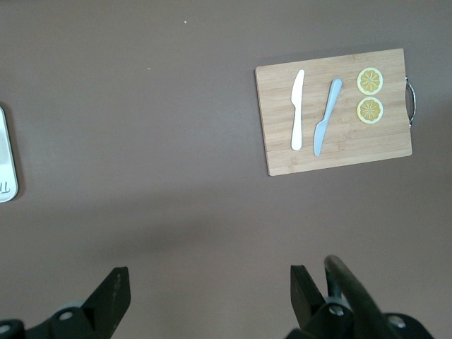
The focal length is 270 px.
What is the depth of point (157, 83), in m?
0.59
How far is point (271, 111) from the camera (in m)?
0.59
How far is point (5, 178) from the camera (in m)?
0.59
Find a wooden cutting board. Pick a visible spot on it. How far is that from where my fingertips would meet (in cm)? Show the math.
Where the fingertips would meet: pixel (209, 270), depth ≈ 16.4 cm
Wooden cutting board: pixel (352, 141), depth ≈ 60.3 cm
Forward = object depth − fingertip depth = 60.3 − 16.4 = 43.9 cm
Right of the fingertips ≈ 28.6 cm
Down from the fingertips ≈ -12.4 cm
Straight-line distance = √(forward² + right² + down²) = √(43.9² + 28.6² + (-12.4)²) = 53.8 cm
